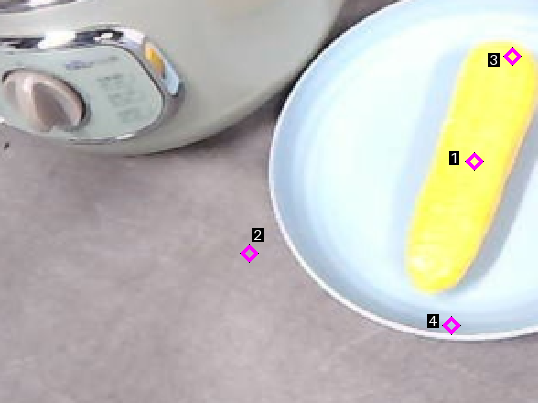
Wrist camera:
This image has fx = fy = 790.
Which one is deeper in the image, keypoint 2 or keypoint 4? Between keypoint 4 and keypoint 2, the greater distance from the camera belongs to keypoint 2.
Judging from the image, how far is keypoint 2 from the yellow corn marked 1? The segment joining keypoint 2 and the yellow corn marked 1 has a length of 0.126 meters.
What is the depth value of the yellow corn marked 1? The image puts the yellow corn marked 1 at a depth of 0.366 meters.
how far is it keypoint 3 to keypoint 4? The segment joining keypoint 3 and keypoint 4 has a length of 0.133 meters.
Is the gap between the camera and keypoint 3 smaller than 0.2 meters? No.
